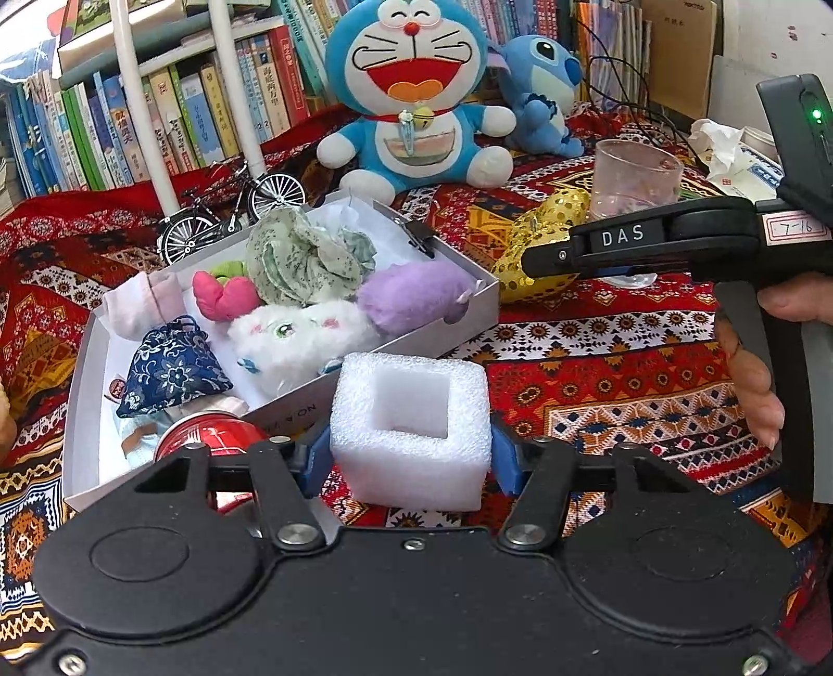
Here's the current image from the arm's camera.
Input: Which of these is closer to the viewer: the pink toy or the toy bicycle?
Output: The pink toy
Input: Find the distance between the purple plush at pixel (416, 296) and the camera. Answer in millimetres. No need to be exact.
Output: Approx. 217 mm
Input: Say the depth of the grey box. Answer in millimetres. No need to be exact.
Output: Approx. 224 mm
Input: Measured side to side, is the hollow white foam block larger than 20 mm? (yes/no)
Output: Yes
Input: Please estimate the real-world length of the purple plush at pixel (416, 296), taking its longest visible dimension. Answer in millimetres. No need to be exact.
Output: Approx. 72 mm
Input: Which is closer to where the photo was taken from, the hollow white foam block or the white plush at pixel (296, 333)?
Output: The hollow white foam block
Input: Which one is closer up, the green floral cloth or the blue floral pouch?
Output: The blue floral pouch
